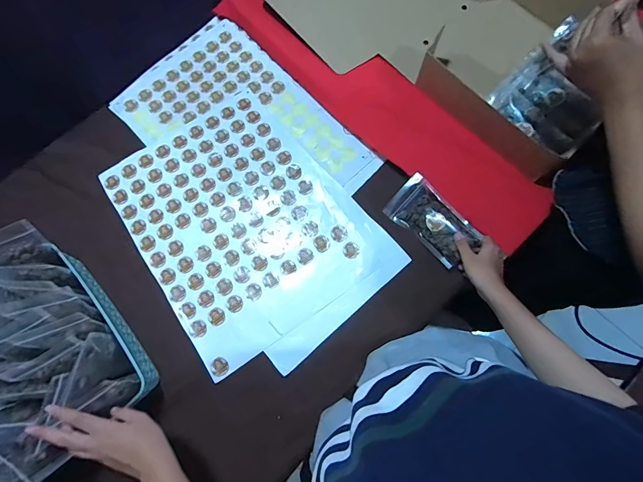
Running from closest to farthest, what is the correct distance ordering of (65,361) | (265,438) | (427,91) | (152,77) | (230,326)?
1. (65,361)
2. (265,438)
3. (230,326)
4. (427,91)
5. (152,77)

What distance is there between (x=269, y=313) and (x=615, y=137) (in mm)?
571

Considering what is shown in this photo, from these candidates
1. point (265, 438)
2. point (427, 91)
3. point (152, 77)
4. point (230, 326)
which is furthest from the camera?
point (152, 77)

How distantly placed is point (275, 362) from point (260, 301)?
0.111 meters

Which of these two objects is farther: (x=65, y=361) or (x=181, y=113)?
(x=181, y=113)

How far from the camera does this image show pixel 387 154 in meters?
0.794

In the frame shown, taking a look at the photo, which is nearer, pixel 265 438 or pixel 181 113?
pixel 265 438

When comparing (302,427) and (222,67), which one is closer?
(302,427)

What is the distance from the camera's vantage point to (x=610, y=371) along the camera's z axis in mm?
996

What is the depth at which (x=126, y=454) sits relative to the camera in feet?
1.397

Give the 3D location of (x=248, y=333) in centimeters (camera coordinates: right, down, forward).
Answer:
(-13.2, 16.5, 62.9)

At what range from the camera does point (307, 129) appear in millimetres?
726

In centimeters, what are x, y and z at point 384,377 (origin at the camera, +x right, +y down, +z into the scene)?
(6.6, 14.3, 36.8)

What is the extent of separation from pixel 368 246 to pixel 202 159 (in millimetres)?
378

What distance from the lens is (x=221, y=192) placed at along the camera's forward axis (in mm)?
695

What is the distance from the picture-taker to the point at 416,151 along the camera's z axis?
75.7 cm

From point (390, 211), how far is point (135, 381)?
51.3 centimetres

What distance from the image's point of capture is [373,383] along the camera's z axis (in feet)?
1.216

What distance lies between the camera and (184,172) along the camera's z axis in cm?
70.8

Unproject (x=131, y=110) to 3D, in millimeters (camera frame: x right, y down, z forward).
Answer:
(-404, -277, 745)

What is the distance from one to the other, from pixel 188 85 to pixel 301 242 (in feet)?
1.425

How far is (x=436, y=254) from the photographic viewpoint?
64.3 cm

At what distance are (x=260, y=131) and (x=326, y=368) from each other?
0.490 meters
